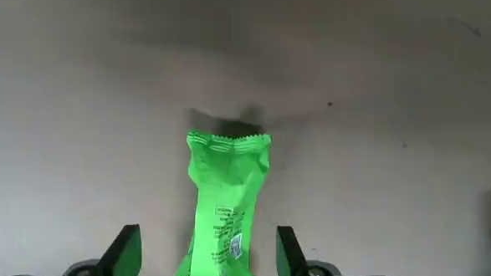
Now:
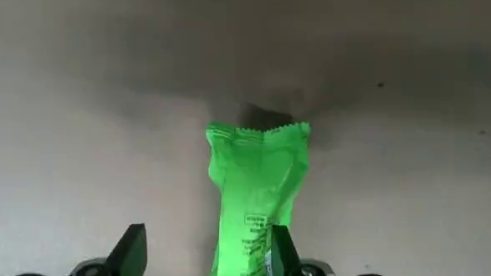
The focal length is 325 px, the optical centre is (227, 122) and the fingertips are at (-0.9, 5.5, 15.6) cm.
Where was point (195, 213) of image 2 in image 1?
[173, 204]
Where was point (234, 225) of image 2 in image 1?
[207, 215]
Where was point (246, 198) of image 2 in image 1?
[217, 193]
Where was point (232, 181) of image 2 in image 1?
[206, 179]
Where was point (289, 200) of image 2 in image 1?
[253, 195]
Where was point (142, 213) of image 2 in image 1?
[128, 207]
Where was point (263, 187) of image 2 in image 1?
[232, 185]
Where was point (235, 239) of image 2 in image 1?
[208, 226]
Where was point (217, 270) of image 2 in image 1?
[192, 251]
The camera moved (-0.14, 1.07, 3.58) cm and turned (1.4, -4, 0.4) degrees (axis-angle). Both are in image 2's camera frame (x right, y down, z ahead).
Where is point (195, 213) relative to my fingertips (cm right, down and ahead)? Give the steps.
Match in image 1: (173, 204)
Lens distortion: small
With the camera's turn undone = (173, 204) rotated by (-1.4, 4, -0.4) degrees = (196, 212)
Shift in x = 196 - 195 = 1 px, too small to triangulate
Depth: about 20.3 cm
Right of the camera = (x - centre x) * depth / focal length = (195 - 227) * 20.3 / 325 = -2.0 cm
Down from the camera = (y - centre y) * depth / focal length = (213 - 122) * 20.3 / 325 = 5.7 cm
From the fingertips = (right, down, depth) - fingertips = (-2.0, 5.7, 20.3) - (-0.9, 5.5, 15.6) = (-1.1, 0.2, 4.7) cm
Would closing now pinch that exact spot? no
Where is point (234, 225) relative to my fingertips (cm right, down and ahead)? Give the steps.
Match in image 1: (207, 215)
Lens distortion: small
With the camera's turn undone = (207, 215) rotated by (-1.4, 4, -0.4) degrees = (230, 224)
Shift in x = 230 - 234 = -4 px, too small to triangulate
Depth: about 14.5 cm
Right of the camera = (x - centre x) * depth / focal length = (234 - 227) * 14.5 / 325 = 0.3 cm
Down from the camera = (y - centre y) * depth / focal length = (225 - 122) * 14.5 / 325 = 4.6 cm
From the fingertips = (right, down, depth) - fingertips = (0.3, 4.6, 14.5) - (-0.9, 5.5, 15.6) = (1.2, -0.9, -1.1) cm
Would closing now pinch that exact spot? yes
